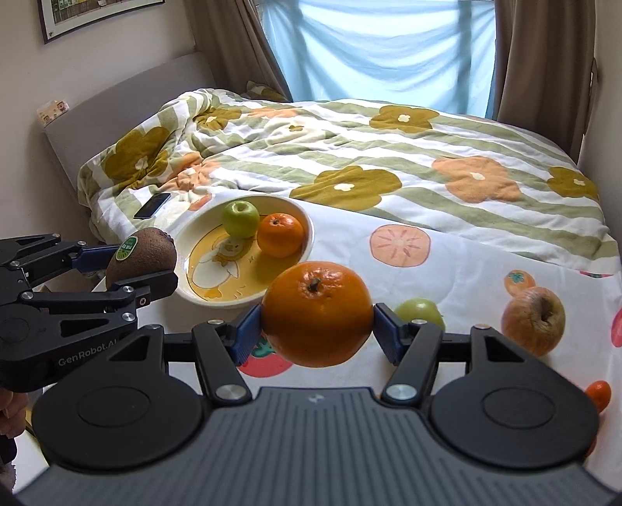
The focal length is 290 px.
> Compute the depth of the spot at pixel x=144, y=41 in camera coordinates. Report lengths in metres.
1.099 meters
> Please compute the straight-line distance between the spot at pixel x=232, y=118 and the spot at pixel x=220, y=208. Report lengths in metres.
0.978 meters
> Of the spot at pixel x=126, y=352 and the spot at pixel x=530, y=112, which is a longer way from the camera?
The spot at pixel x=530, y=112
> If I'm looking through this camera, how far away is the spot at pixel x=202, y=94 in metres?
1.132 meters
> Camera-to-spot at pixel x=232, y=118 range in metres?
1.227 meters
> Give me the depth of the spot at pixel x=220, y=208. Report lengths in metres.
0.427 meters
